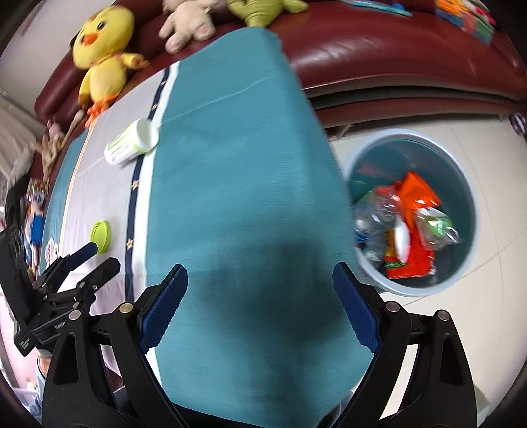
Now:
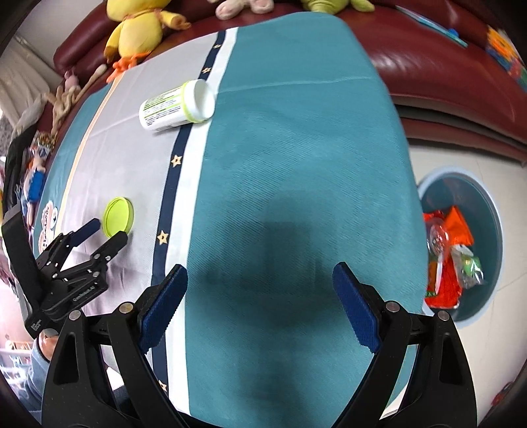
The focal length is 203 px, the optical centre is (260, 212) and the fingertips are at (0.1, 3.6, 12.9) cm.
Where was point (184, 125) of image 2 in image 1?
[139, 156]
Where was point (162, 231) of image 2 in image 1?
[129, 240]
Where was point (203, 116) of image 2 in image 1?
[149, 146]
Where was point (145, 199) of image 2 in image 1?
[117, 219]
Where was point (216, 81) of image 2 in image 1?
[159, 115]
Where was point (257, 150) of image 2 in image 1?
[184, 163]
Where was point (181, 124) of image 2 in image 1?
[137, 156]
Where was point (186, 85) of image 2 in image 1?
[131, 126]
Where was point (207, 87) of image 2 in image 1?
[150, 123]
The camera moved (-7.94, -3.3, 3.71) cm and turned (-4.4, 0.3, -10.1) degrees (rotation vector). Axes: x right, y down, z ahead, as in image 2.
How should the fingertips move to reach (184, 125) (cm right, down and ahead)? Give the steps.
Same point in image 1: (139, 156)
Lens distortion: too large to triangulate
Depth by eye ≈ 23.3 cm
Right of the camera ≈ -9.8 cm
Down from the camera ≈ -11.3 cm
Offset = (right, down, depth) − fingertips = (-9.8, -11.3, 23.3) − (0.1, 3.6, 12.9) = (-9.9, -14.9, 10.4) cm
Is that point where the fingertips would close? no
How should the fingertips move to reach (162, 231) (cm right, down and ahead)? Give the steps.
Same point in image 1: (129, 240)
Lens distortion: too large to triangulate
Depth by eye ≈ 19.8 cm
Right of the camera ≈ -10.4 cm
Down from the camera ≈ 2.0 cm
Offset = (right, down, depth) − fingertips = (-10.4, 2.0, 19.8) − (0.1, 3.6, 12.9) = (-10.5, -1.6, 6.9) cm
Is that point where the fingertips would close? no
